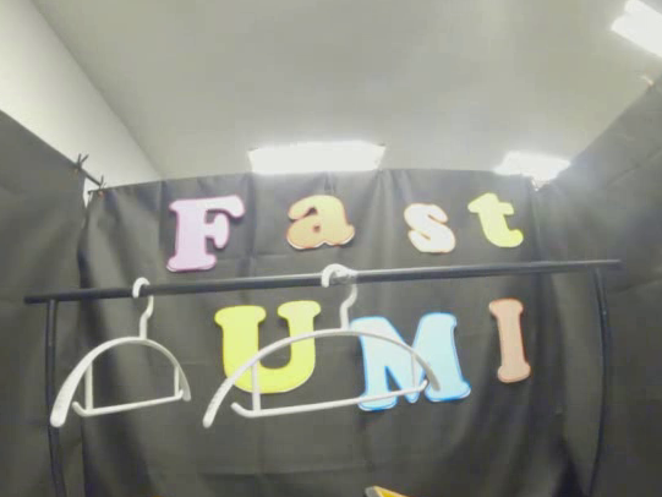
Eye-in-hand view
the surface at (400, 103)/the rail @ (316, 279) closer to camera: the rail @ (316, 279)
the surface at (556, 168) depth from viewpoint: 1.35 m
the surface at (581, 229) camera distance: 1.16 m
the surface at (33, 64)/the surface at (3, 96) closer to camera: the surface at (3, 96)
